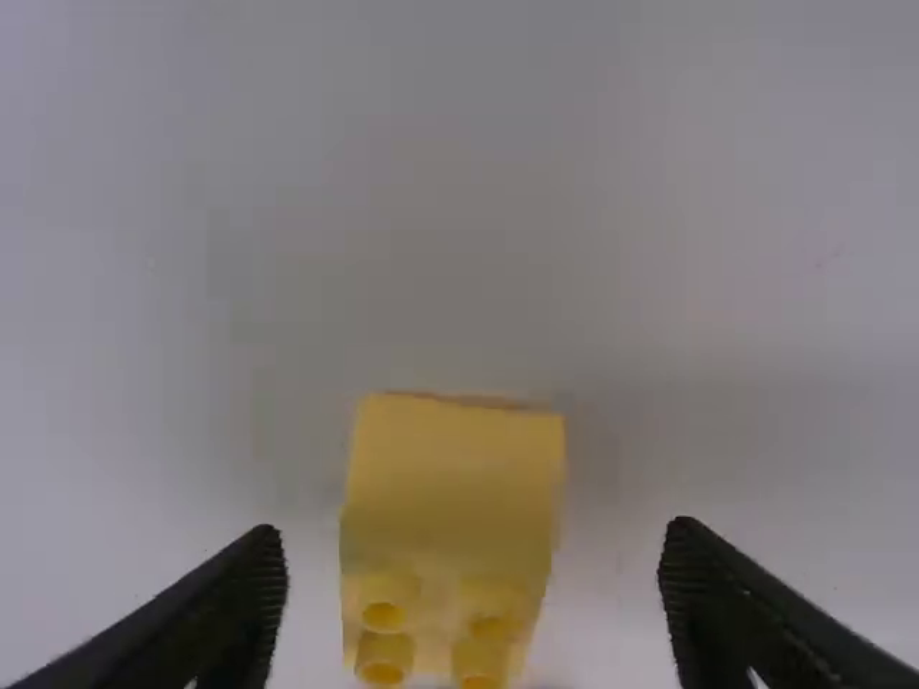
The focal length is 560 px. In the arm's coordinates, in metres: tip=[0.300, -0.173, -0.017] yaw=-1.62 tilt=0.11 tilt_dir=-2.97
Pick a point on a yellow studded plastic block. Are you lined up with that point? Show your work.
Yellow studded plastic block: pixel (451, 495)
Where the gripper would land: (474, 553)
Error right in the picture: about -0.004 m
Error up in the picture: about 0.019 m
Picture right, in the arm's axes = (cos(yaw), sin(yaw)) = (cos(-1.62), sin(-1.62)) = (-0.049, -0.999)
Picture up, in the arm's axes = (-sin(yaw), cos(yaw)) = (0.999, -0.049)
Move = error right * picture right + error up * picture up = -0.004 * (-0.049, -0.999) + 0.019 * (0.999, -0.049) = (0.019, 0.003) m
Goal = tip + move = (0.300, -0.173) + (0.019, 0.003) = (0.319, -0.170) m
Distance to move = sqrt(0.019^2 + 0.003^2) = 0.019 m
Lined up (within 0.02 m)? 0.019 < 0.02, so yes
